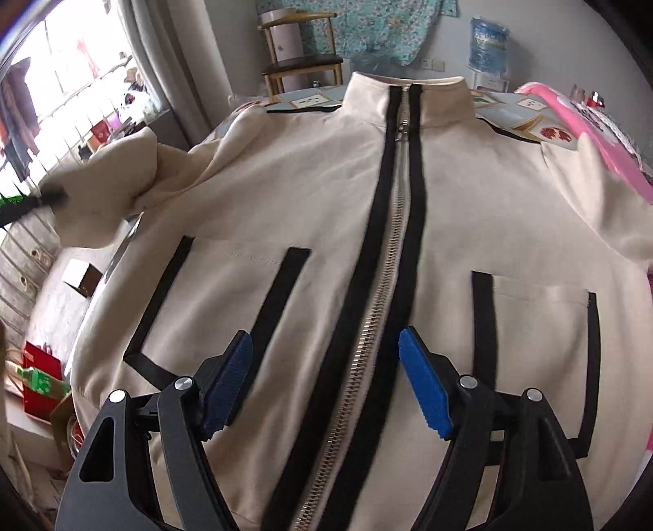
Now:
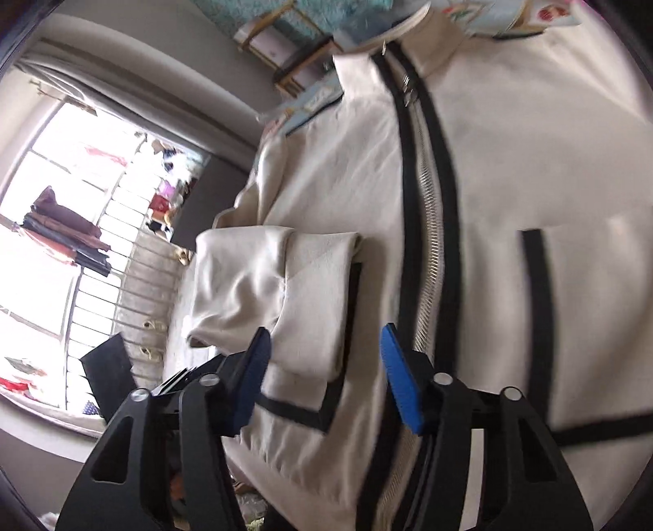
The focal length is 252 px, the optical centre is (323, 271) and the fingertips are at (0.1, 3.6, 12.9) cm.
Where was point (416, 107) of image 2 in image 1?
[404, 146]
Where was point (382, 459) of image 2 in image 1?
[297, 466]
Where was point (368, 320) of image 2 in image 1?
[304, 306]
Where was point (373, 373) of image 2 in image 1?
[297, 364]
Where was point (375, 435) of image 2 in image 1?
[292, 437]
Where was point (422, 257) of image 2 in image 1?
[378, 263]
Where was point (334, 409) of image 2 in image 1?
[242, 398]
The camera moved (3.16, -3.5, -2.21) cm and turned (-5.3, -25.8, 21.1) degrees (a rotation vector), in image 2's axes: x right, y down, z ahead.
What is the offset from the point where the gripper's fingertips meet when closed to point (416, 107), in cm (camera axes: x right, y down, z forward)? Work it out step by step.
In image 1: (404, 146)
Lens distortion: too large to triangulate
Depth ≈ 19.9 cm
Right of the camera ≈ 9.3 cm
Down from the camera ≈ -16.2 cm
Offset = (right, down, depth) - fingertips = (9.3, -16.2, 19.9) - (0.1, 3.6, 12.9) = (9.2, -19.8, 7.0) cm
Between the fingers? no
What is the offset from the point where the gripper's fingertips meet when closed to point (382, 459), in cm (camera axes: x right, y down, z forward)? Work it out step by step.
In image 1: (297, 466)
Lens distortion: noticeable, but triangulation still works here
Corrected for the turn = (297, 466) rotated by (5.3, 25.8, -21.1) degrees = (484, 427)
Shift in x = 484 - 382 = 102 px
Pixels from centre = 484 - 323 = 161 px
Depth = (focal length × move right - pixels from centre × move ahead) / shift = (252 × 3.16 - 161 × (-2.21)) / 102 = (796.32 - (-355.81)) / 102 = 1152.13 / 102 = 11.3 cm
Right of the camera ≈ 3.4 cm
Down from the camera ≈ 10.9 cm
Offset = (right, down, depth) - fingertips = (3.4, 10.9, 11.3) - (0.1, 3.6, 12.9) = (3.3, 7.3, -1.6) cm
Between the fingers? no
